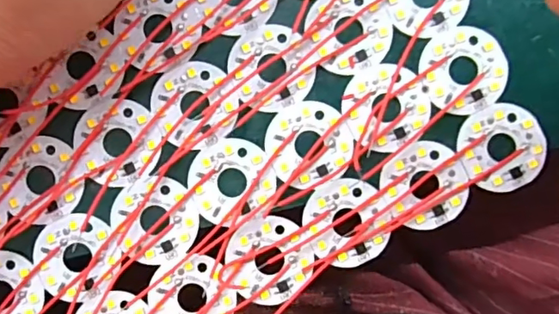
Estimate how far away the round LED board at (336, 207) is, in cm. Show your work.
Edge pixels: (345, 178), (345, 268)
Physical size ≈ 3.2 cm
Size in pixels = 268 - 178 = 90 px
Focal length ≈ 510 px
Depth = focal length × physical size / size in pixels = 510 × 3.2 / 90 = 18.1 cm
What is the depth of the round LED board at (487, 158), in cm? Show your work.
Edge pixels: (456, 147), (547, 147)
Physical size ≈ 3.2 cm
Size in pixels = 547 - 456 = 91 px
Depth = focal length × physical size / size in pixels = 510 × 3.2 / 91 = 17.9 cm
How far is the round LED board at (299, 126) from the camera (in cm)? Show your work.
Edge pixels: (273, 167), (350, 131)
Physical size ≈ 3.0 cm
Size in pixels = √((350 - 273)² + (167 - 131)²) = 85 px
Depth = focal length × physical size / size in pixels = 510 × 3.0 / 85 = 18.0 cm
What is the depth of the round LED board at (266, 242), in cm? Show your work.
Edge pixels: (269, 215), (269, 306)
Physical size ≈ 3.2 cm
Size in pixels = 306 - 215 = 91 px
Depth = focal length × physical size / size in pixels = 510 × 3.2 / 91 = 17.9 cm
